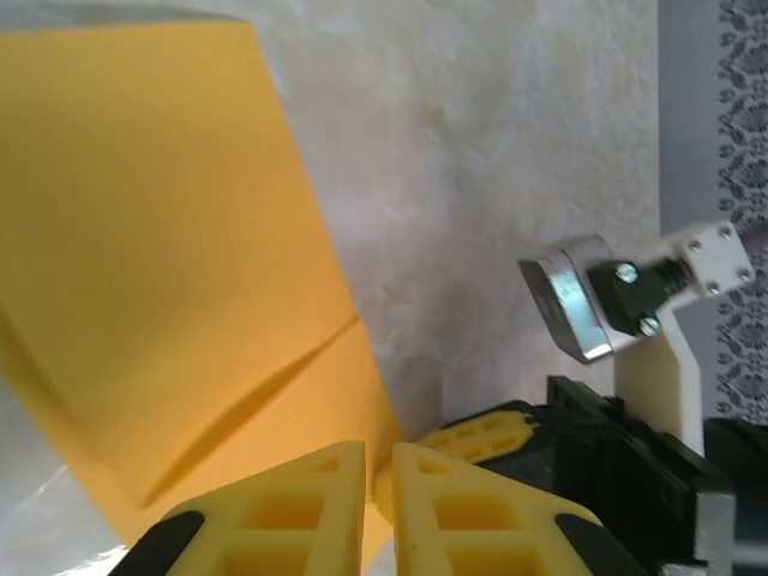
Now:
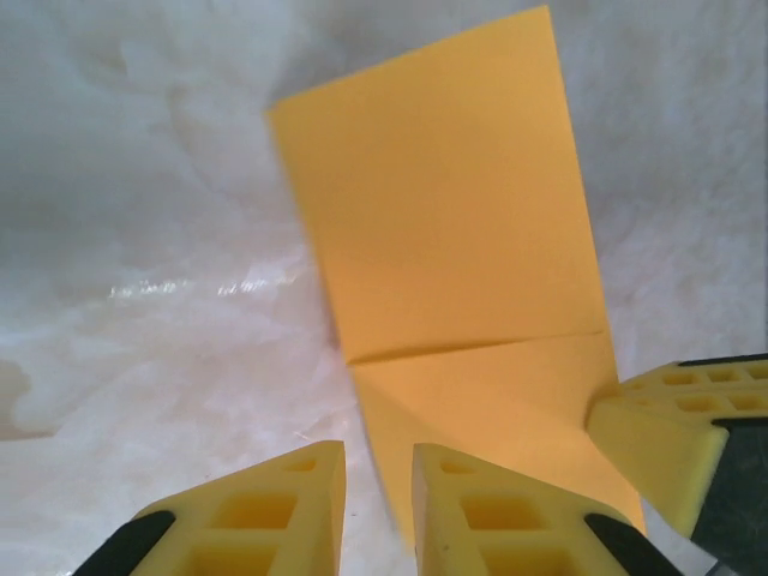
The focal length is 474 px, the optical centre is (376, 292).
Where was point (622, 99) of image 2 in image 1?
[559, 104]
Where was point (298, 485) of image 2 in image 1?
on the gripper
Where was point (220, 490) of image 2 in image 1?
on the gripper
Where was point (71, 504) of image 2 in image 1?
out of view
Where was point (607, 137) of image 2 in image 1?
[548, 140]
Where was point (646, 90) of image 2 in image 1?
[577, 99]
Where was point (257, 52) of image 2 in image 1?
out of view
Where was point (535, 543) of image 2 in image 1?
on the gripper
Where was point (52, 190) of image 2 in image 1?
out of view
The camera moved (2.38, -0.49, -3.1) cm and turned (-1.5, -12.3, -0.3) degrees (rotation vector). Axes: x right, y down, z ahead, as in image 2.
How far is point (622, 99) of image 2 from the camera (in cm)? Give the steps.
Match in image 1: (559, 104)
Lens distortion: small
Without the rotation = (559, 104) rotated by (1.5, 12.3, 0.3) degrees = (693, 67)
Parallax in x = 693 - 622 = 71 px
Pixels from centre = 693 - 376 = 317 px
Depth = (focal length × move right - pixels from centre × move ahead) / parallax = (474 × 2.38 - 317 × (-3.1)) / 71 = (1128.12 - (-982.7)) / 71 = 2110.82 / 71 = 29.7 cm
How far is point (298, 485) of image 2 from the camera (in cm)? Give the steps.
Match in image 1: it moves with the camera, so can't triangulate
Depth ≈ 7.2 cm
